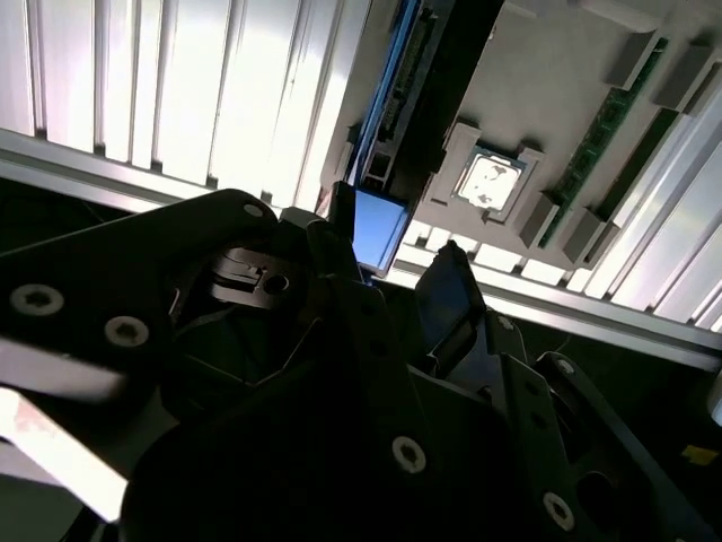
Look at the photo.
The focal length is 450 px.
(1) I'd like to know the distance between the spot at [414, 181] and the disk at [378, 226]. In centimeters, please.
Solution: 2.0 cm.
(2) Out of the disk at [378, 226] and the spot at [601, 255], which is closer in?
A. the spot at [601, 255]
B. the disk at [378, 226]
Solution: B. the disk at [378, 226]
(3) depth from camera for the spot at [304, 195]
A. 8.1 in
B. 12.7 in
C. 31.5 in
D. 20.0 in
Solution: B. 12.7 in
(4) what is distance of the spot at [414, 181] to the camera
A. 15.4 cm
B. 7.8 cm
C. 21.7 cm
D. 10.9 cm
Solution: A. 15.4 cm
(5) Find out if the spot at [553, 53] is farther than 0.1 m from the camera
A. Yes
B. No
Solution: A. Yes
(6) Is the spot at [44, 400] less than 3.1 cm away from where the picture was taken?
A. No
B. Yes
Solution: A. No
